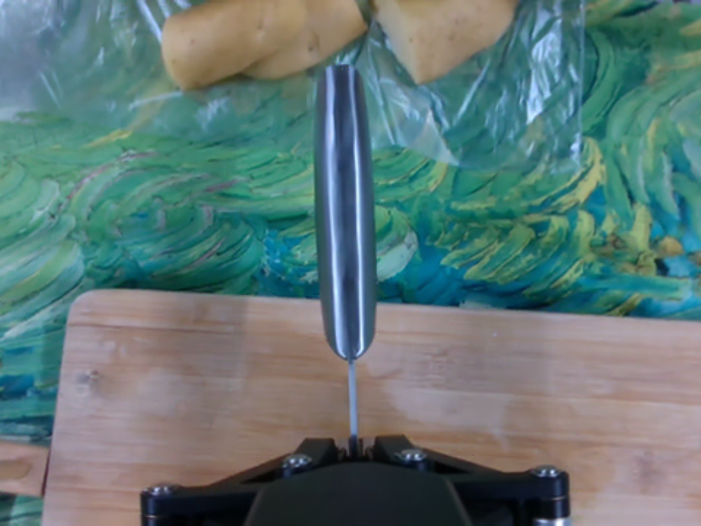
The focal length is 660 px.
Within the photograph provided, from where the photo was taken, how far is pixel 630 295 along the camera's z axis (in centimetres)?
32.1

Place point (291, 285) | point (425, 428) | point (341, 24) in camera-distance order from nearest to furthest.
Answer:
point (425, 428), point (291, 285), point (341, 24)

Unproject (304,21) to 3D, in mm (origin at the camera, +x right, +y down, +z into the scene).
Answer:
(-23, -121, 334)

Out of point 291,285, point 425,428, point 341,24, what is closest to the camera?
point 425,428

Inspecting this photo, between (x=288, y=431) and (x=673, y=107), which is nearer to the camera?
(x=288, y=431)

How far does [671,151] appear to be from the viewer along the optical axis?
34.0 cm

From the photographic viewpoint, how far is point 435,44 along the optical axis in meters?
0.339

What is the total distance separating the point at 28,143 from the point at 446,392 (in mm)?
245

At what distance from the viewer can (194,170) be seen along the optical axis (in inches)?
13.38

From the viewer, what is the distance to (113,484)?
0.964ft

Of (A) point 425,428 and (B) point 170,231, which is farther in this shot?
(B) point 170,231

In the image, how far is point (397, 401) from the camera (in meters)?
0.300

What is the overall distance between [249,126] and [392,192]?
82 millimetres

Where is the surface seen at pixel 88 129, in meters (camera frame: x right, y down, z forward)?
(-0.135, -0.069, 0.344)

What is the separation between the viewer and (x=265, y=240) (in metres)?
0.328

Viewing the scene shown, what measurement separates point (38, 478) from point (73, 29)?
22.1 centimetres

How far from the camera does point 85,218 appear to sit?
1.095 feet

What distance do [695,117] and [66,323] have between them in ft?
1.099

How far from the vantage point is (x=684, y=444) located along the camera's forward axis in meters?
0.293

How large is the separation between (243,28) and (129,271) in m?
0.132

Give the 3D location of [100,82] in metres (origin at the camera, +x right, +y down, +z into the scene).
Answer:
(-0.129, -0.093, 0.346)

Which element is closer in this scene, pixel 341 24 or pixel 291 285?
pixel 291 285

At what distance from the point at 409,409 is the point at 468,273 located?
0.073m
